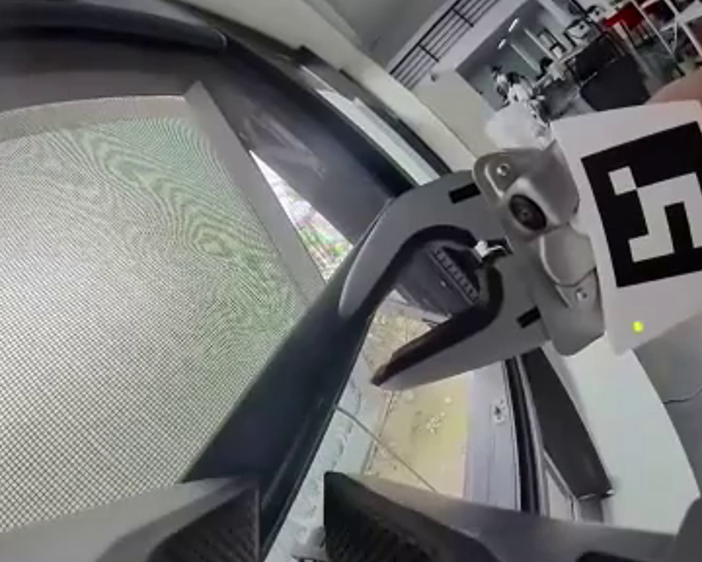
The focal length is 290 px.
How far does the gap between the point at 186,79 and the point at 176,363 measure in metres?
0.492

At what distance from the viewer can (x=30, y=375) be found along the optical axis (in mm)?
158

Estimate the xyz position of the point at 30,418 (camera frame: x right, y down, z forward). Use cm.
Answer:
(-27.5, 11.0, 14.3)

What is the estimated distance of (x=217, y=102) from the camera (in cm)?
48.4

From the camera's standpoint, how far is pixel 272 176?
0.545 metres

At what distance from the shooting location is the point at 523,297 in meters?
0.143

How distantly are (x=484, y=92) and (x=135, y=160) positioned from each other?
3316mm

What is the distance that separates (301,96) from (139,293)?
0.418 m

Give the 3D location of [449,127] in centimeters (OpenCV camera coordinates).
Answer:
(93.8, -142.8, 268.2)

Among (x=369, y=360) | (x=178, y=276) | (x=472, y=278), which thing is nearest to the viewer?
(x=178, y=276)

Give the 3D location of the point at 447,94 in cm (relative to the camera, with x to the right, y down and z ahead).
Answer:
(90.8, -168.9, 253.9)

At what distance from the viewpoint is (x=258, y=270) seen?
49.9 centimetres

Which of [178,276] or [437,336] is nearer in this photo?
[437,336]

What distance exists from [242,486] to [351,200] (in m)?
0.499

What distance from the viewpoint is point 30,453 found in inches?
5.12

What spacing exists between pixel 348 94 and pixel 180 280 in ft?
6.845

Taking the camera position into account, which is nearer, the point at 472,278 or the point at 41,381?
the point at 41,381

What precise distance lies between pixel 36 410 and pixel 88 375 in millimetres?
63

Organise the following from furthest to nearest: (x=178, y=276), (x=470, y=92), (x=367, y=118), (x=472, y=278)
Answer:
(x=470, y=92) > (x=367, y=118) > (x=472, y=278) > (x=178, y=276)

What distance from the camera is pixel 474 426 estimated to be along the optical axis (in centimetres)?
46.5

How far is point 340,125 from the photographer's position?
491 millimetres

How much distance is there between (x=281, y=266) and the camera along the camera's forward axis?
0.564 metres

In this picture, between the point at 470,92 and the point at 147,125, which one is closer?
the point at 147,125
